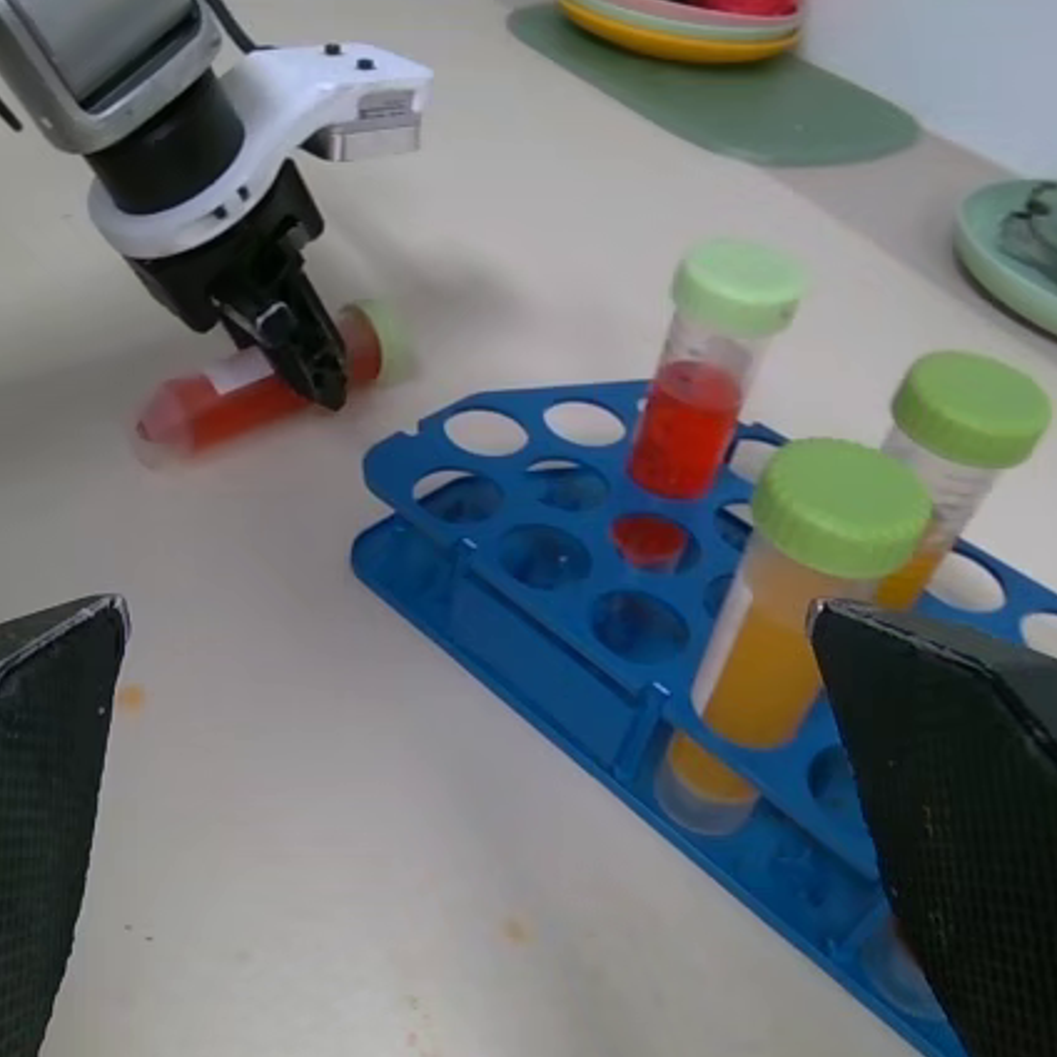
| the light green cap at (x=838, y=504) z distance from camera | 21.0 centimeters. |
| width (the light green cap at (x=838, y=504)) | 3.5 centimeters. |
